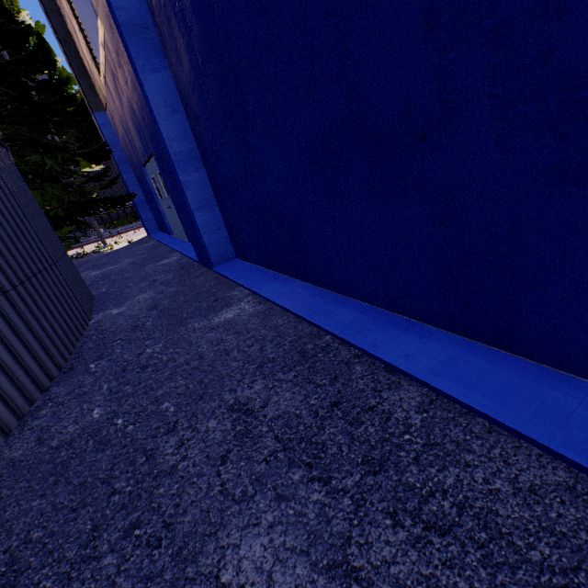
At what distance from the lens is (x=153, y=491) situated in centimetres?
161

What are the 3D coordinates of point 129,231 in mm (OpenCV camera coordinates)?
(-8927, -3407, 15914)

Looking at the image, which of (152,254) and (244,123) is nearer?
(244,123)

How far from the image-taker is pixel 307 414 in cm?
182

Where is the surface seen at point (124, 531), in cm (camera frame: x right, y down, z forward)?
(-84, 117, 145)

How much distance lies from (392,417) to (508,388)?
63 cm

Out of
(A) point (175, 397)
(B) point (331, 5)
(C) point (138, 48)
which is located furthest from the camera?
(C) point (138, 48)

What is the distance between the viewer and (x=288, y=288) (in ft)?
11.8

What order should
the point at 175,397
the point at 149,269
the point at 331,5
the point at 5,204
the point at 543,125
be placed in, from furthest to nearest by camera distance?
the point at 149,269 → the point at 5,204 → the point at 175,397 → the point at 331,5 → the point at 543,125

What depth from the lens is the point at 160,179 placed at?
9.04 m

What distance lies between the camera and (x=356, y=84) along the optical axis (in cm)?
187

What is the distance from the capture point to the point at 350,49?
71.0 inches

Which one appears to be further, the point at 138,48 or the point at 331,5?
the point at 138,48

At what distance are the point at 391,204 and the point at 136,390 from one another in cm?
255

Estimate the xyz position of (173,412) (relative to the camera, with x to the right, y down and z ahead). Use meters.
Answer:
(-0.89, 0.87, 2.16)

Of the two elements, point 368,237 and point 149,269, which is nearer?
point 368,237

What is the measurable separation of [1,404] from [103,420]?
97cm

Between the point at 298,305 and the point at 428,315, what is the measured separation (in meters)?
1.33

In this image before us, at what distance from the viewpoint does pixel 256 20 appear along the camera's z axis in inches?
93.8

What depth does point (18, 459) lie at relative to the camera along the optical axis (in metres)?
2.12

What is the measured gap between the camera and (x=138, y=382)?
2639mm

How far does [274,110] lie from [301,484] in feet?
9.53

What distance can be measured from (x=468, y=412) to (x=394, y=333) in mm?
776
